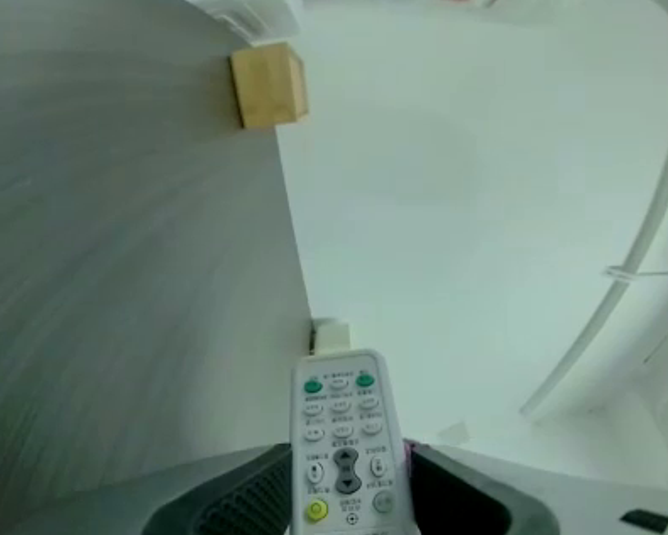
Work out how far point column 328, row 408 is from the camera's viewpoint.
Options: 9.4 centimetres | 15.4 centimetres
9.4 centimetres
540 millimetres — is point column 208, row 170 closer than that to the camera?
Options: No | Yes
Yes
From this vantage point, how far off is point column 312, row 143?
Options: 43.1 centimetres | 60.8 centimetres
60.8 centimetres
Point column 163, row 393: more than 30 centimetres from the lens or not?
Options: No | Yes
No
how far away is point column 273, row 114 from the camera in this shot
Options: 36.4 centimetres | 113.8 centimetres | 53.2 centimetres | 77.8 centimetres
36.4 centimetres
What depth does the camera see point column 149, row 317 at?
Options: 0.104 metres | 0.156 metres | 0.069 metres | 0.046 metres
0.156 metres
